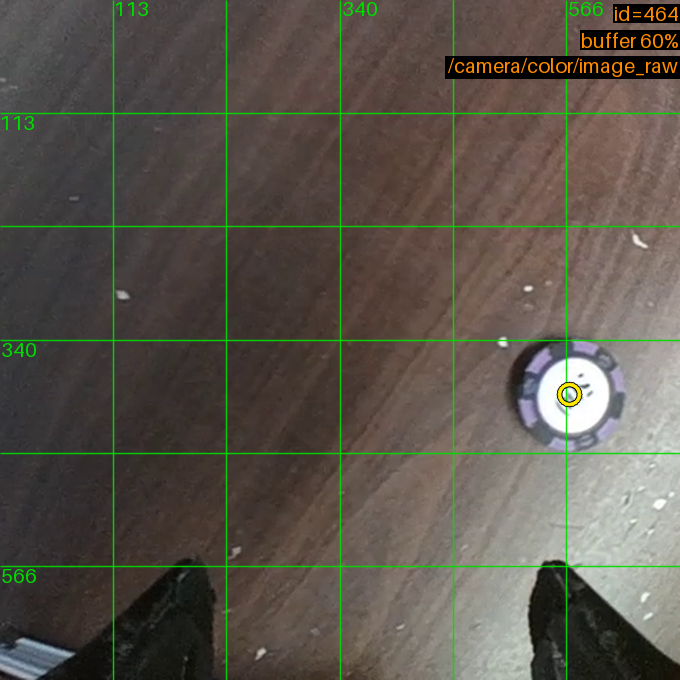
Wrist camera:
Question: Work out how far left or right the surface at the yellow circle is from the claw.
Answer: Right 70 millimeters

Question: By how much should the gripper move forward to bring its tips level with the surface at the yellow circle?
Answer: About 88 millimeters

